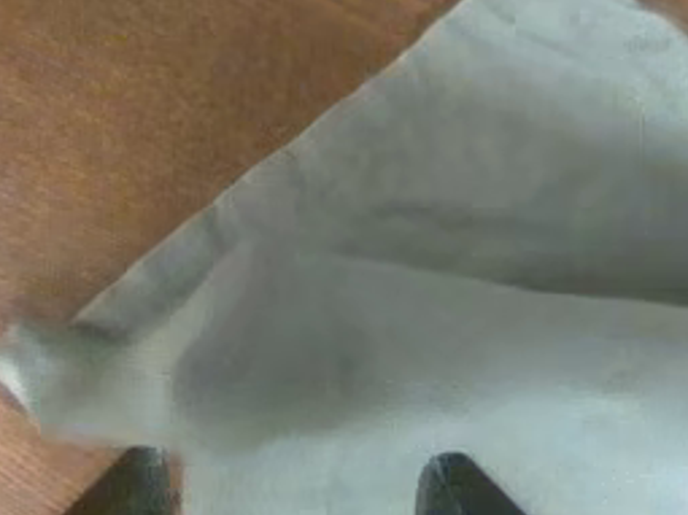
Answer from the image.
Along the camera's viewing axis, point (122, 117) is 0.31 m out.
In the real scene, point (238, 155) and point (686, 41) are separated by 0.16 m, point to point.
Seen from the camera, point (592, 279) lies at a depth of 0.29 m.
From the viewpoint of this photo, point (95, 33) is 0.31 m away.
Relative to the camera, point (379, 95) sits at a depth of 0.30 m.
